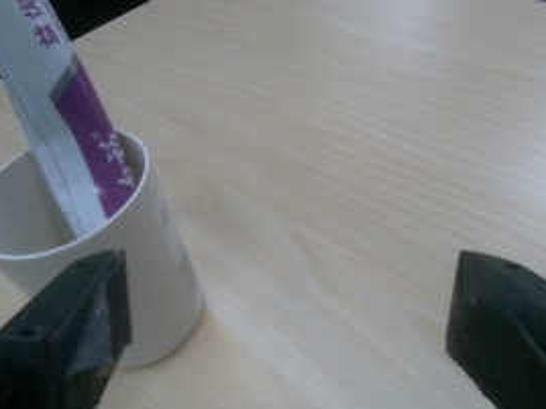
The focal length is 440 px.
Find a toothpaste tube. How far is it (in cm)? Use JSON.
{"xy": [66, 127], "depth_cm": 17.7}
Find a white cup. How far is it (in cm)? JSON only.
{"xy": [19, 230], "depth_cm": 19.7}
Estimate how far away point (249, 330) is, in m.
0.23
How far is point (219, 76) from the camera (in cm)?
40.9
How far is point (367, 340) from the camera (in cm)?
21.4
